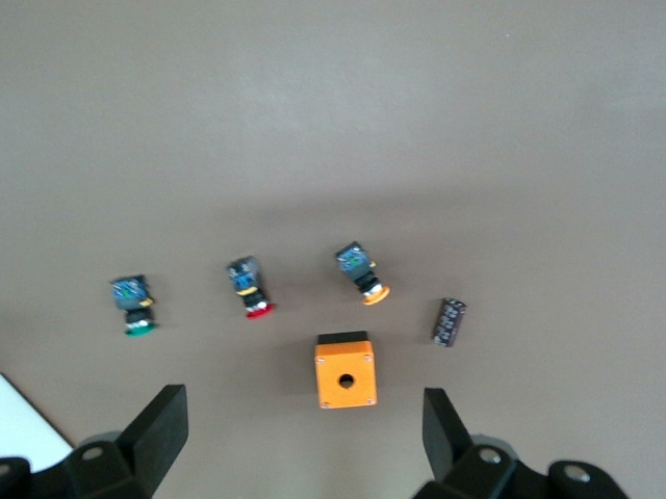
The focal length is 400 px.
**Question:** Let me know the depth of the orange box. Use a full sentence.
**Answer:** The camera sees the orange box at a depth of 515mm.

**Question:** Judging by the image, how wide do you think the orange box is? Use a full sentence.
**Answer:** To grasp the orange box, the gripper must open about 74mm.

